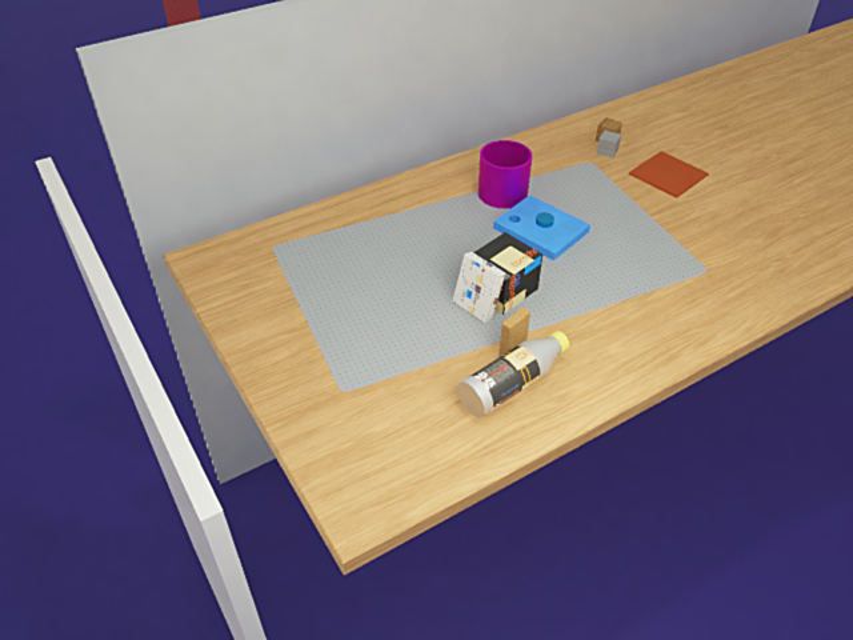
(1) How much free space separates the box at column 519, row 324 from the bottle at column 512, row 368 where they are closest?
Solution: 0.9 cm
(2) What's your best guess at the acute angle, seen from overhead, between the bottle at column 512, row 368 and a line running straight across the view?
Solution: 39 deg
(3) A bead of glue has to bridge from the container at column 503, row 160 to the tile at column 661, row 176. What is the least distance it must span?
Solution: 20.0 cm
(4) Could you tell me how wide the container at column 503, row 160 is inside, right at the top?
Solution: 8.2 cm
